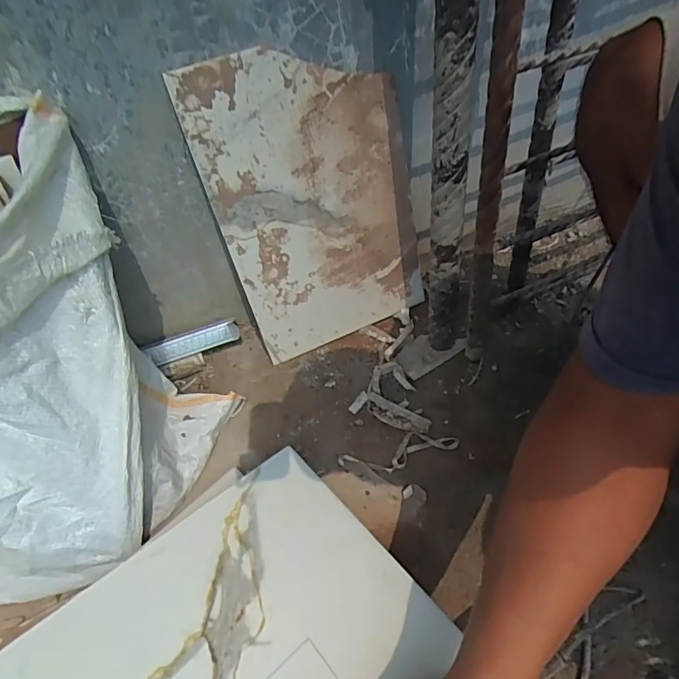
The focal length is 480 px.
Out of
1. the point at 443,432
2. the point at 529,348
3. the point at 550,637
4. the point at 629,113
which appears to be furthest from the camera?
the point at 529,348

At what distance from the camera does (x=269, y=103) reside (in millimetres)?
559

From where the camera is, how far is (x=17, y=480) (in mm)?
468

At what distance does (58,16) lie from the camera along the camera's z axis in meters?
0.45

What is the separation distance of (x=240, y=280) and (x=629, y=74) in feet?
1.54

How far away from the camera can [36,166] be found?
0.42 m

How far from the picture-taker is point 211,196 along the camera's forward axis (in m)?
0.58

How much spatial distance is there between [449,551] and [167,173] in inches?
21.74

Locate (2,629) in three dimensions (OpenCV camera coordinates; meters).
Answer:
(-0.360, 0.311, 0.516)

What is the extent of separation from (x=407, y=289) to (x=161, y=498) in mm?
456

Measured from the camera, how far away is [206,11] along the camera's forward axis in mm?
493

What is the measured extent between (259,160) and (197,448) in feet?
1.21

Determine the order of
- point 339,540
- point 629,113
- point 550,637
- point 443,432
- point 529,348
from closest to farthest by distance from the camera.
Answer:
point 550,637
point 629,113
point 339,540
point 443,432
point 529,348

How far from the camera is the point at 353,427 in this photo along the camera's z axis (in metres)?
0.65

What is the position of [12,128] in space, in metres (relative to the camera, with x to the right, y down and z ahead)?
(-0.319, -0.206, 0.470)

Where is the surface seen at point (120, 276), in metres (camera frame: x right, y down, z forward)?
(-0.291, -0.084, 0.642)

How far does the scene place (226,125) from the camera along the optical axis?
549 millimetres

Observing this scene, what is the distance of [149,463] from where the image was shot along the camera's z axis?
22.04 inches

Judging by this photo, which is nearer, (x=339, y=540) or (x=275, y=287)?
(x=339, y=540)

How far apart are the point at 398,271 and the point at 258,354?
10.01 inches

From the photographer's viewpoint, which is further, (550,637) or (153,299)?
(153,299)

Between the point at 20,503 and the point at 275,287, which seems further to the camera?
the point at 275,287

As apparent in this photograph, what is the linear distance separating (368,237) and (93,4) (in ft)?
1.31
